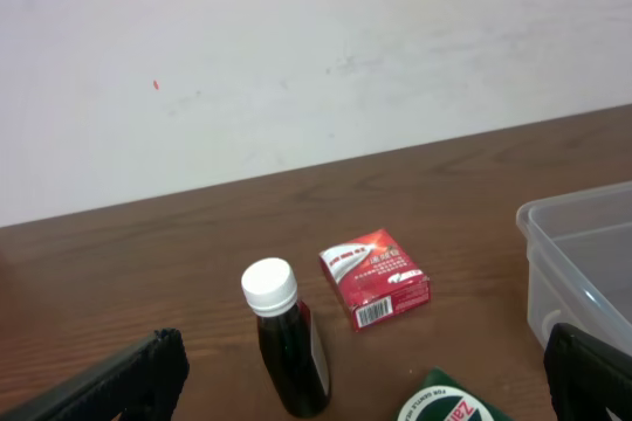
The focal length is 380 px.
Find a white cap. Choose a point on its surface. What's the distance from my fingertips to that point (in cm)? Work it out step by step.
Where the fingertips would meet: pixel (352, 345), depth ≈ 9.5 cm
White cap: pixel (268, 281), depth ≈ 22.0 cm
Ahead = object depth - fingertip depth = 22.0 - 9.5 = 12.5 cm
Right of the fingertips ≈ -5.0 cm
Down from the fingertips ≈ 0.7 cm
Total distance = sqrt(ahead^2 + right^2 + down^2) = sqrt(12.5^2 + (-5.0)^2 + 0.7^2) = 13.5 cm
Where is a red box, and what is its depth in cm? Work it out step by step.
Position in the image: (380, 282)
Opposite edges: (338, 292), (411, 261)
Apparent size = sqrt((411 - 338)^2 + (292 - 261)^2) = 79 px
True size ≈ 6.8 cm
Distance = focal length * true size / apparent size = 380 * 6.8 / 79 = 32.7 cm
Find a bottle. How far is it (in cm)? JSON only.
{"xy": [289, 339], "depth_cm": 22.8}
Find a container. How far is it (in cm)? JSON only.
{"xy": [627, 240], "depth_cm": 27.9}
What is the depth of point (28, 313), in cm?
40.2
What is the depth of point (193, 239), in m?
0.48
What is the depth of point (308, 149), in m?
0.60
